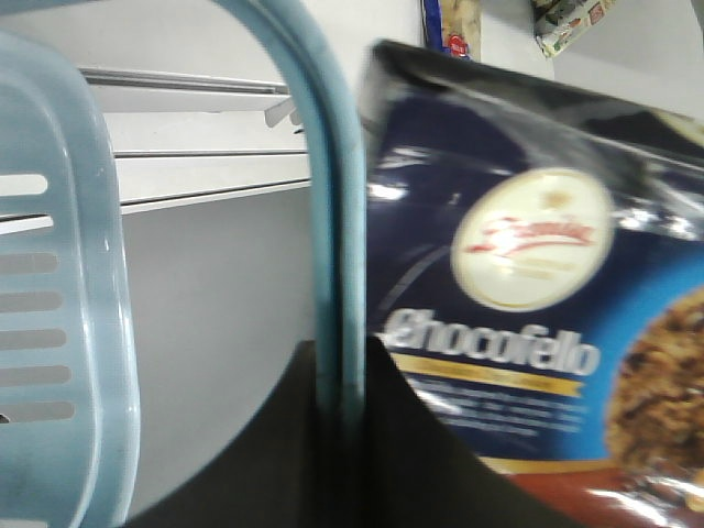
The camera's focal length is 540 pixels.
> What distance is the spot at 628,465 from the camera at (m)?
about 0.167 m
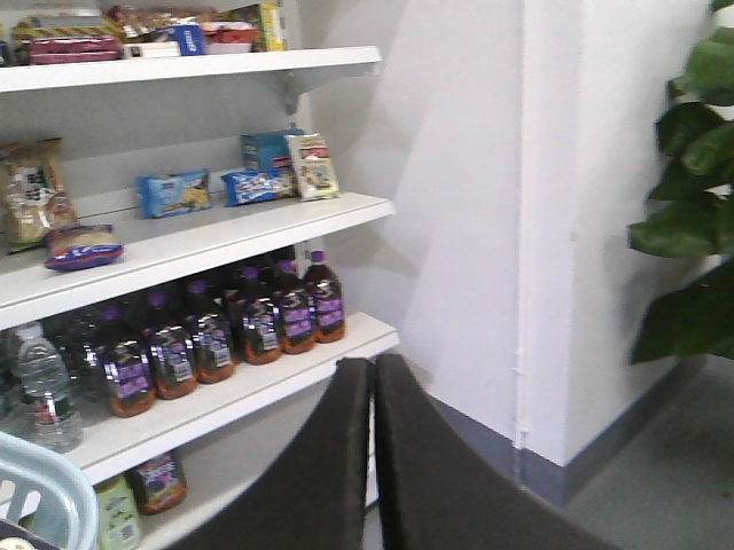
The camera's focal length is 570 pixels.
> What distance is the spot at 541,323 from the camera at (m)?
about 1.250 m
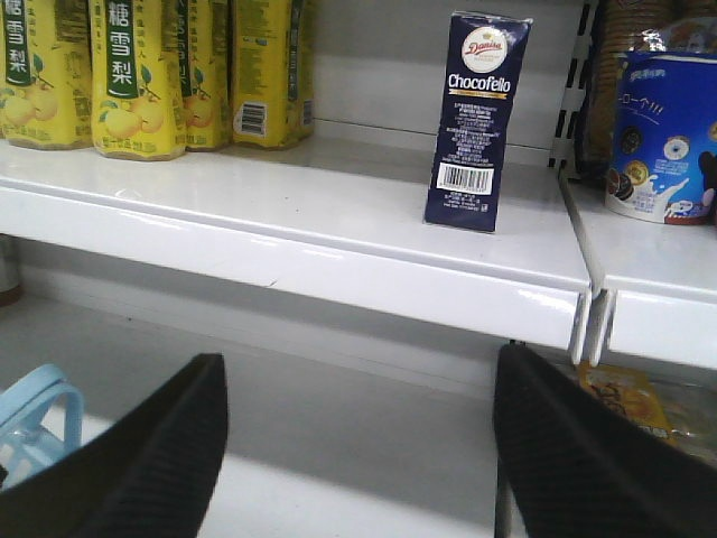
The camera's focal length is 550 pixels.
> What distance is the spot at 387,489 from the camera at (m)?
about 0.540 m
